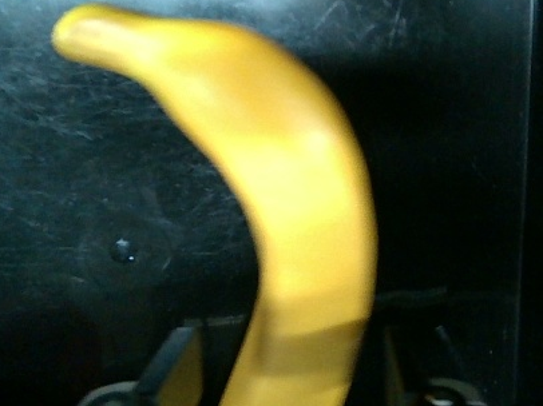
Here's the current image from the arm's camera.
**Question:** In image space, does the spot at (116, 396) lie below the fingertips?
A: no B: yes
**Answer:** B

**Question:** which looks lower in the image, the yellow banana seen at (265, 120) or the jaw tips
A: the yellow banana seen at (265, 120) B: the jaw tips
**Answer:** B

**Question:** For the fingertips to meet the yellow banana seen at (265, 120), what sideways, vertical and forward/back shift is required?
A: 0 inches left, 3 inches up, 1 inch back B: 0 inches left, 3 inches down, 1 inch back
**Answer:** A

